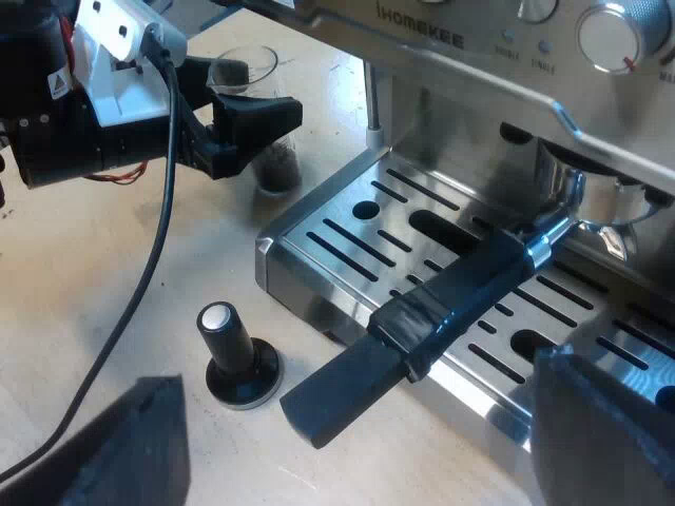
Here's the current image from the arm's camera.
Q1. So which is further, the spot at column 338, row 441 or the spot at column 636, row 86?
A1. the spot at column 338, row 441

Q2. So which is further, the spot at column 455, row 397 or the spot at column 292, row 174?
A2. the spot at column 292, row 174

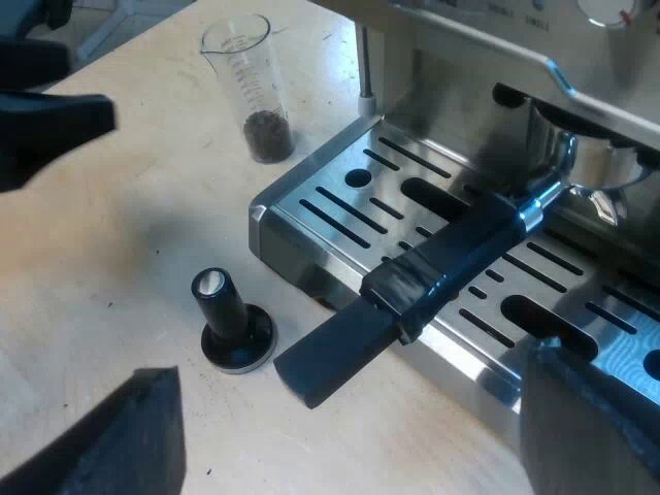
Q3. So which is further, the spot at column 156, row 254 or the spot at column 335, row 224?
A3. the spot at column 156, row 254

Q4. So which is further, the spot at column 540, row 449 or the spot at column 418, row 415?
A4. the spot at column 418, row 415

